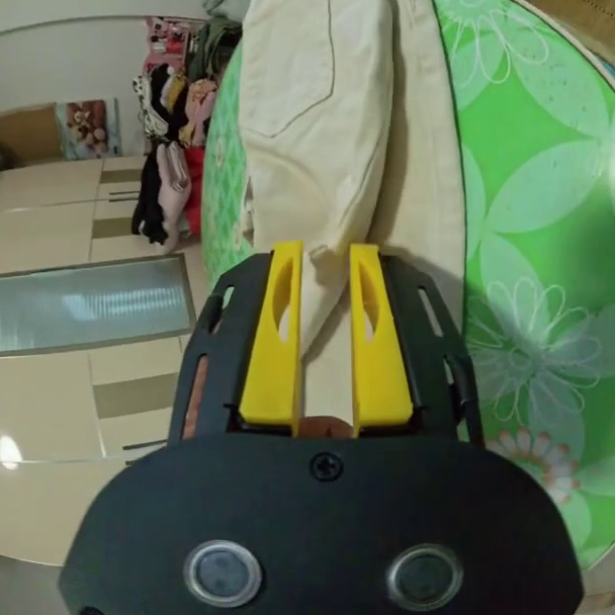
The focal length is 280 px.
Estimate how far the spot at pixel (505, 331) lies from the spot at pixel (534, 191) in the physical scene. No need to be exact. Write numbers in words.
three inches
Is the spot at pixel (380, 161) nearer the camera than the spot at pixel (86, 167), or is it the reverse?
the spot at pixel (380, 161)
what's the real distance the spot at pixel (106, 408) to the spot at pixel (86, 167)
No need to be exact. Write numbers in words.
seventy-one inches
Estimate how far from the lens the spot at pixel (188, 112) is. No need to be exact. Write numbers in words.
fifty-seven inches
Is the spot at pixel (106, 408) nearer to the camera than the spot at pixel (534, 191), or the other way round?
the spot at pixel (534, 191)
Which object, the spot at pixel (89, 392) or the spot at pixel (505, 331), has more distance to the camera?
the spot at pixel (89, 392)
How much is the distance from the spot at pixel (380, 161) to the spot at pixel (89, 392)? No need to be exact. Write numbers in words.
sixty-two inches
